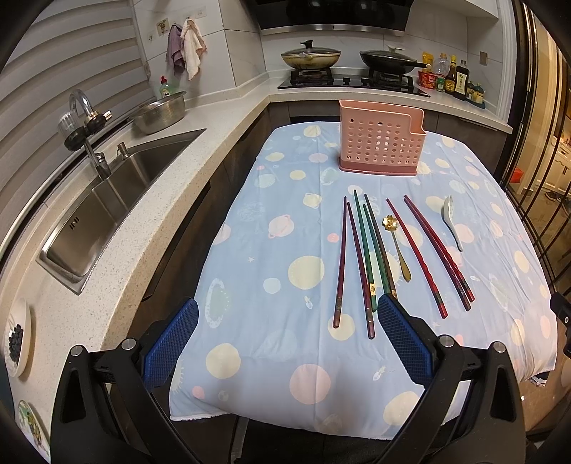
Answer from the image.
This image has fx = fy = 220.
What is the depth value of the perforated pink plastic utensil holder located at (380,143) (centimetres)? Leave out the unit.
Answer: 38.4
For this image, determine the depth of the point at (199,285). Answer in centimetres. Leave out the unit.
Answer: 30.6
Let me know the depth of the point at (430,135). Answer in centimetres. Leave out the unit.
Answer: 53.0
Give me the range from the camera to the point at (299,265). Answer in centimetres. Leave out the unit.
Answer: 30.9
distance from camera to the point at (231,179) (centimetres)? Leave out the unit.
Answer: 59.2
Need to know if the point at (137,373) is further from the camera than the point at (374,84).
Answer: no
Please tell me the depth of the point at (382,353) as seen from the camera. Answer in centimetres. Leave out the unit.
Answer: 21.1
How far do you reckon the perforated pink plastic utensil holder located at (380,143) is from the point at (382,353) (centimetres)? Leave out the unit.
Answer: 37.0
